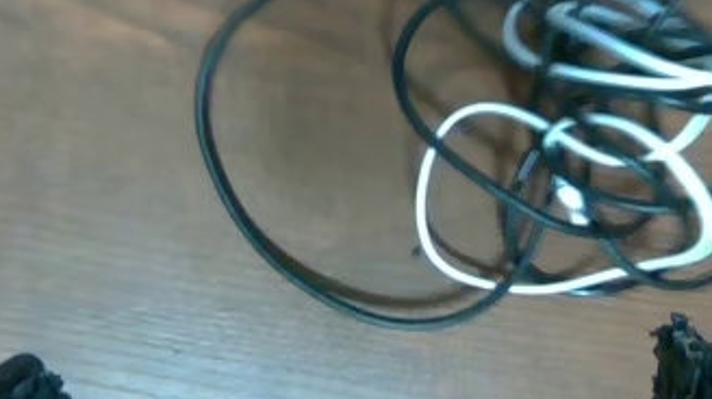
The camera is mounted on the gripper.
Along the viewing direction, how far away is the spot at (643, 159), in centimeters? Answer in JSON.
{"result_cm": 30.2}
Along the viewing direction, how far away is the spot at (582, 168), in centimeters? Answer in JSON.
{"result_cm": 30.3}
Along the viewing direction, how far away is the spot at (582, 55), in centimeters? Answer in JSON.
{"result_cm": 29.9}
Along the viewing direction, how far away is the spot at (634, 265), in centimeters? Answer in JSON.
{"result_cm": 30.1}
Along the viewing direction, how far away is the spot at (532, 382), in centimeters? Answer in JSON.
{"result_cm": 29.5}
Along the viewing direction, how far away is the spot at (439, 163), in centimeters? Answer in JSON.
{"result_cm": 29.7}
